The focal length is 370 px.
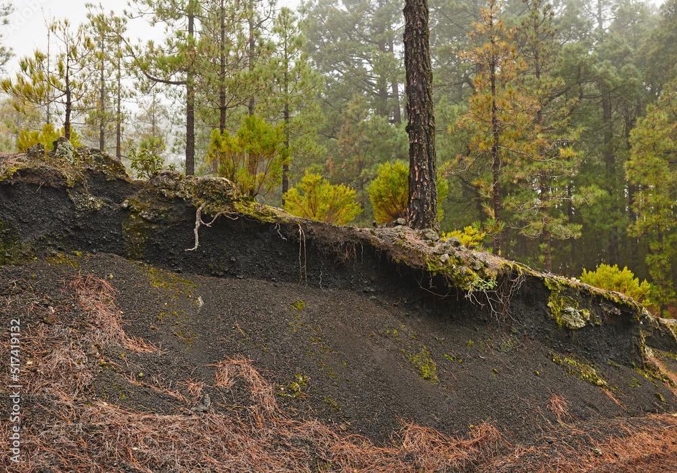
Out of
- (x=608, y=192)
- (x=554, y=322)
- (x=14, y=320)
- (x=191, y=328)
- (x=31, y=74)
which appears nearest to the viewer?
(x=14, y=320)

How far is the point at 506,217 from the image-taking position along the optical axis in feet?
47.5

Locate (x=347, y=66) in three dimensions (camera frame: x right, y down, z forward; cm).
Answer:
(46, -860, 1891)

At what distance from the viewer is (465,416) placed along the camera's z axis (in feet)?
10.1

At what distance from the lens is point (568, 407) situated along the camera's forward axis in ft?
11.9

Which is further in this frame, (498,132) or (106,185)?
(498,132)

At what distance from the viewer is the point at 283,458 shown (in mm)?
2254

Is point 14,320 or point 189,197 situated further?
point 189,197

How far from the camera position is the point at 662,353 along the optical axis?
569 centimetres

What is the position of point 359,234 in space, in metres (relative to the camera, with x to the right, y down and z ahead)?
(0.23, -0.02, 3.95)

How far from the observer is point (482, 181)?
8438 millimetres

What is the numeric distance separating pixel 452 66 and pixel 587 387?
16.5 metres

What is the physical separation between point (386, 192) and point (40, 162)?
4.20 m

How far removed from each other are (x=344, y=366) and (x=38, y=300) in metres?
2.21

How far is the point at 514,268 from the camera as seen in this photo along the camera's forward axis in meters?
4.35

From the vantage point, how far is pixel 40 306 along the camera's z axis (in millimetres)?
2438

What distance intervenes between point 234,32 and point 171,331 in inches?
308

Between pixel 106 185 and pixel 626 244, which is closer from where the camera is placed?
pixel 106 185

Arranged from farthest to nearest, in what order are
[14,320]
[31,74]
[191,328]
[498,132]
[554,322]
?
[498,132], [31,74], [554,322], [191,328], [14,320]

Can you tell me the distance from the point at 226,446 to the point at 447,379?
2.00m

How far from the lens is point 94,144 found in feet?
55.1

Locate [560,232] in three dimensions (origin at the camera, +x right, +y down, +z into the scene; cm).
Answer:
(589, -12, 988)

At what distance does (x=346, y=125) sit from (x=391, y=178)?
955 cm
